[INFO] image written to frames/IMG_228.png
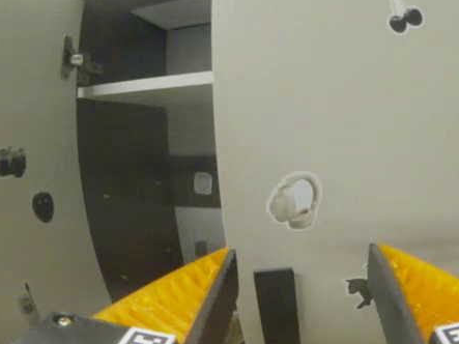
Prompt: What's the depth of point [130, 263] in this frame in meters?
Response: 0.531 meters

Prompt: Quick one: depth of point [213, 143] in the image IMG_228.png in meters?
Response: 0.649 meters

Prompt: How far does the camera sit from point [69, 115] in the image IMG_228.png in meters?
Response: 0.407 meters

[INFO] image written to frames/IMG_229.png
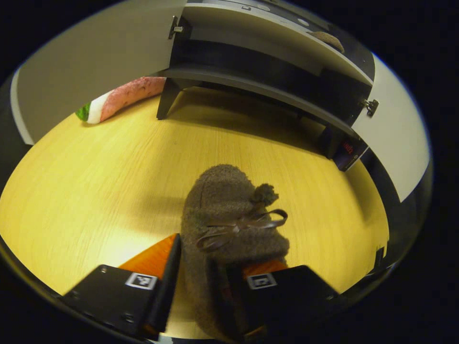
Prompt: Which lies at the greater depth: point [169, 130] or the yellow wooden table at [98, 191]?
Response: point [169, 130]

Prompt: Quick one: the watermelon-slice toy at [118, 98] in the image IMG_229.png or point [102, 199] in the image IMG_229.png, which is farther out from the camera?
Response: the watermelon-slice toy at [118, 98] in the image IMG_229.png

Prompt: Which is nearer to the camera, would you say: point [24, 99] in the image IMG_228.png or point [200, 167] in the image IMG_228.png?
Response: point [24, 99] in the image IMG_228.png

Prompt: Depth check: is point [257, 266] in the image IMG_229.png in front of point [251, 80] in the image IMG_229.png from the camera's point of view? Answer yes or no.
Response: yes

